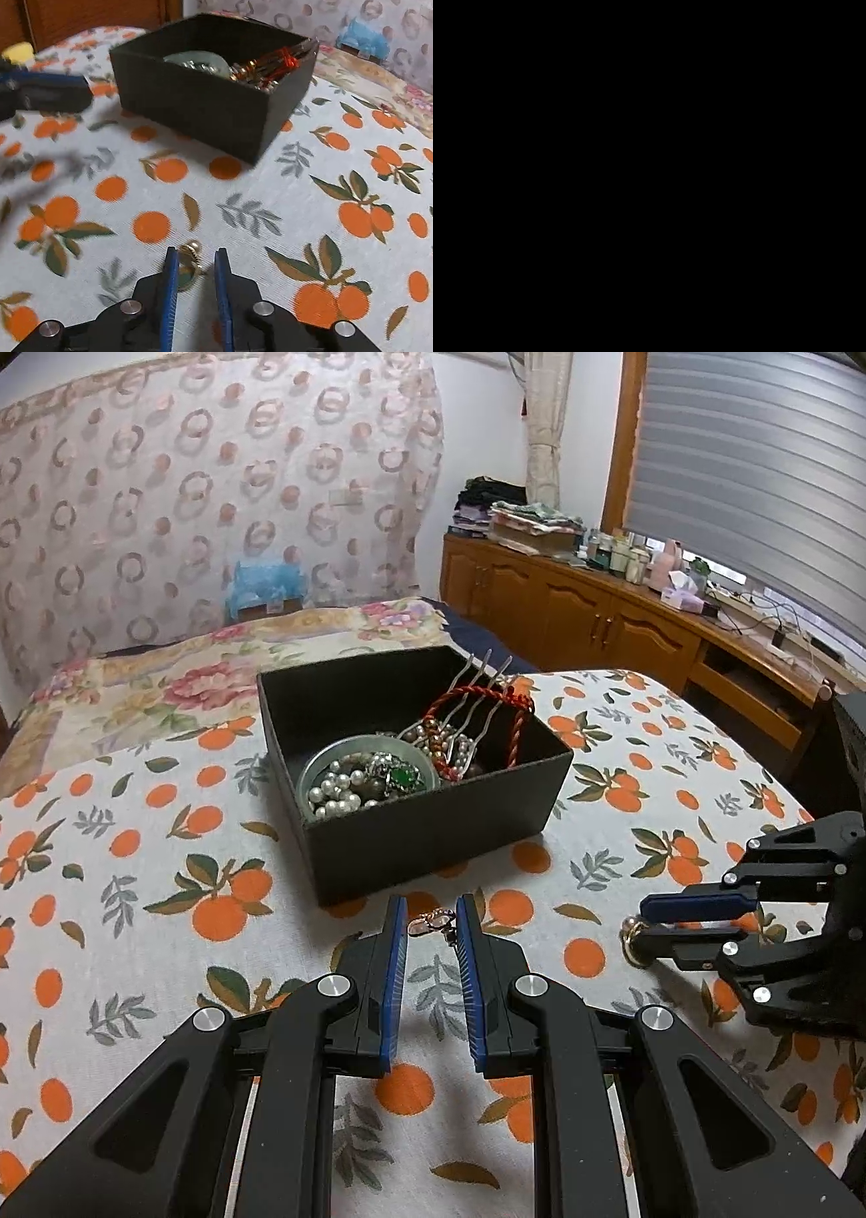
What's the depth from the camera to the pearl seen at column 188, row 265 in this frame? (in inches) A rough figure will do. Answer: 5 inches
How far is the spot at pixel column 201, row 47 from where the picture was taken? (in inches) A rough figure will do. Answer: 10 inches
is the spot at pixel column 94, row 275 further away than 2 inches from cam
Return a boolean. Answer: True
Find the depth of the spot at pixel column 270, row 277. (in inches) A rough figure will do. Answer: 5 inches
